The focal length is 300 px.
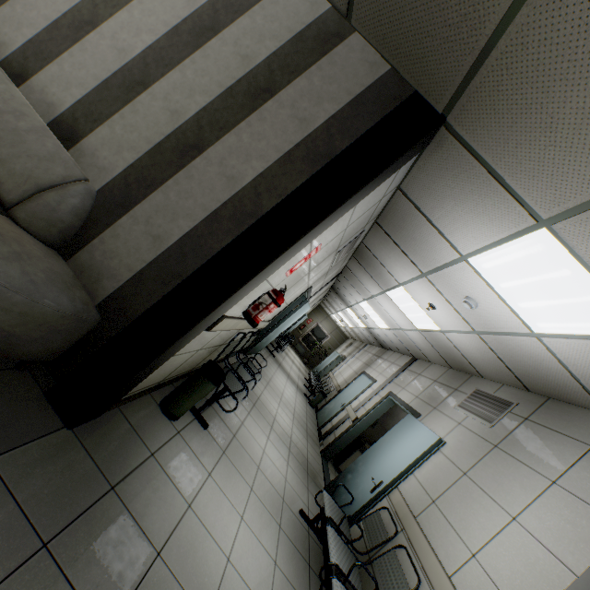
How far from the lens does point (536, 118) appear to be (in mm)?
1584

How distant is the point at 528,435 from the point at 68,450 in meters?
4.28

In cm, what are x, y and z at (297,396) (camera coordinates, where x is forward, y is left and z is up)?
(927, -7, -320)

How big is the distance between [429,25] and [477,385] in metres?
4.78

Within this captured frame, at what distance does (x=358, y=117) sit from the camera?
2111 millimetres

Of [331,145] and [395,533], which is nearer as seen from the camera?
[331,145]

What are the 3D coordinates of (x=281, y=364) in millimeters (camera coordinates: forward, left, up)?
(11117, 504, -2623)

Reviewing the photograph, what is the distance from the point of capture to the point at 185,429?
303 cm

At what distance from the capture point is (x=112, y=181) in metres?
2.12

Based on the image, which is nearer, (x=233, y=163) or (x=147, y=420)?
(x=233, y=163)

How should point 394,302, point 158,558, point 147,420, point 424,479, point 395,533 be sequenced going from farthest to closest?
point 394,302, point 424,479, point 395,533, point 147,420, point 158,558

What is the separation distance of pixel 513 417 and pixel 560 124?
3.46 m

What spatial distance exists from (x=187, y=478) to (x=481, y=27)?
365 cm

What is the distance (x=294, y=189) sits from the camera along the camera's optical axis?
2072 mm

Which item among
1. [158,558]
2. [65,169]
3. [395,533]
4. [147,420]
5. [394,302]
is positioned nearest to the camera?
[158,558]

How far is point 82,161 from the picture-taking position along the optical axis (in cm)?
215

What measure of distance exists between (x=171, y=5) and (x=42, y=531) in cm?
347

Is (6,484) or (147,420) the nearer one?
(6,484)

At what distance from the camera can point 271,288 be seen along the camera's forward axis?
2.92 metres

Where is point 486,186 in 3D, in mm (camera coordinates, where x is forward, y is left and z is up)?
(2158, -1399, 792)

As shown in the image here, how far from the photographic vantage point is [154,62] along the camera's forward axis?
2211 mm

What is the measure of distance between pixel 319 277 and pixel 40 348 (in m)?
4.15

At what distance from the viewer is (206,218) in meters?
2.07
